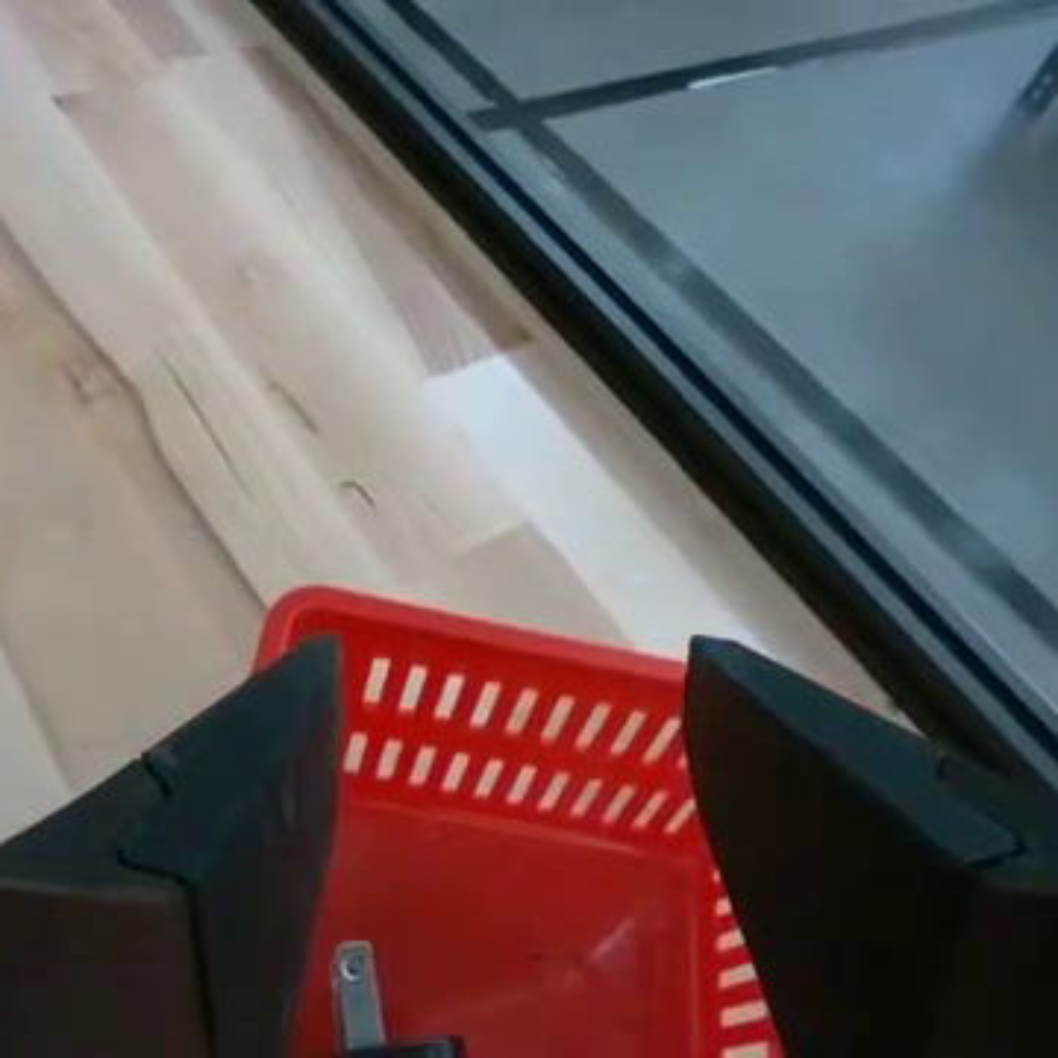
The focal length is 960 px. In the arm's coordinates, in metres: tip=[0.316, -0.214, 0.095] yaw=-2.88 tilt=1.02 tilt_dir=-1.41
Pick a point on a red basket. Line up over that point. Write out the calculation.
Red basket: pixel (527, 894)
Spot straight below the gripper: (411, 928)
Error right in the picture ≈ 0.024 m
Error up in the picture ≈ 0.007 m
Picture right, in the arm's axes = (cos(yaw), sin(yaw)) = (cos(-2.88), sin(-2.88)) = (-0.966, -0.259)
Picture up, in the arm's axes = (-sin(yaw), cos(yaw)) = (0.259, -0.966)
Move = error right × picture right + error up × picture up = 0.024 × (-0.966, -0.259) + 0.007 × (0.259, -0.966) = (-0.021, -0.013) m
New position = tip + move = (0.316, -0.214) + (-0.021, -0.013) = (0.295, -0.227) m
Distance to move = √((-0.021)² + (-0.013)²) = 0.025 m
Already lined up (within 0.02 m)? 0.025 ≥ 0.02, so no
